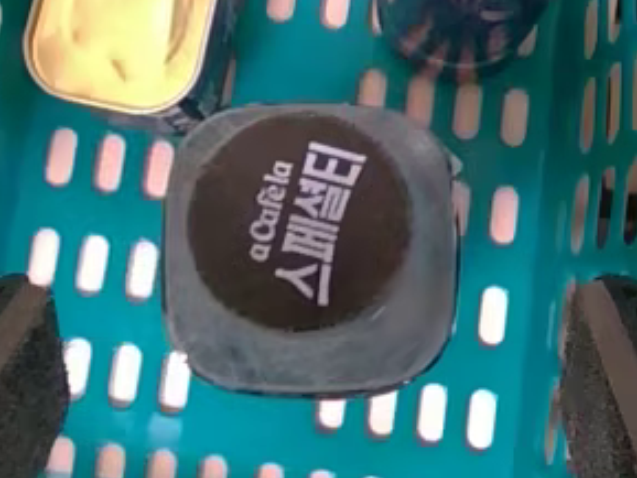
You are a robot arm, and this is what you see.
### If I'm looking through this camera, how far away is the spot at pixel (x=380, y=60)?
around 31.8 centimeters

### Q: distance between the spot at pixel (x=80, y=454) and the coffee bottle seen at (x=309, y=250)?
around 19.3 centimeters

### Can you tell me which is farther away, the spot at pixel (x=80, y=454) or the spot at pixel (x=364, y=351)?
the spot at pixel (x=80, y=454)

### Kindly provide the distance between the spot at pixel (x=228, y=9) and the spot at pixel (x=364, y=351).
around 16.7 centimeters

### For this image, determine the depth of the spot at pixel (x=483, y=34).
around 25.9 centimeters

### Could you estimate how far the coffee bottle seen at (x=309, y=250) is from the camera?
around 15.1 centimeters

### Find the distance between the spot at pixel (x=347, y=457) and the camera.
around 30.6 centimeters

